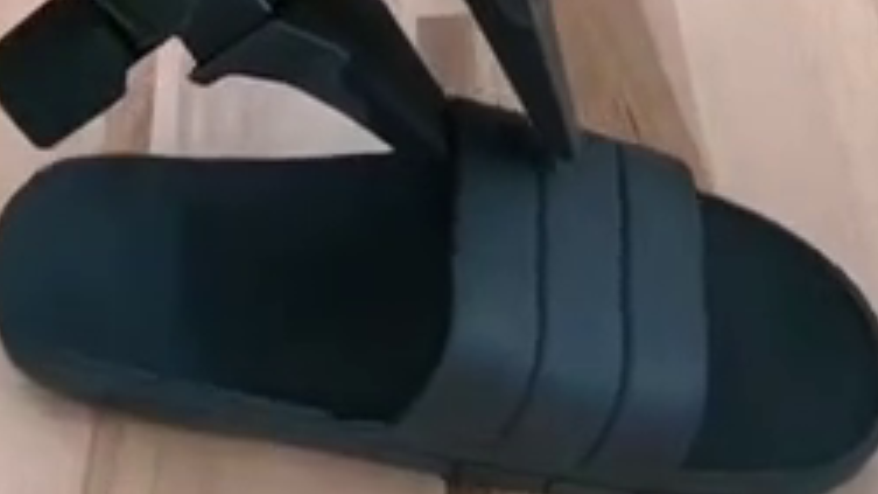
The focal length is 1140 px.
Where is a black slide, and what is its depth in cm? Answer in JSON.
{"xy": [491, 317], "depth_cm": 26.1}
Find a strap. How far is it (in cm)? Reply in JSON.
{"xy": [561, 397], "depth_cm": 26.8}
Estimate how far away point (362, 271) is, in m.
0.304
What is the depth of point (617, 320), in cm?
27.0
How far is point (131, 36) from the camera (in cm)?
25.1
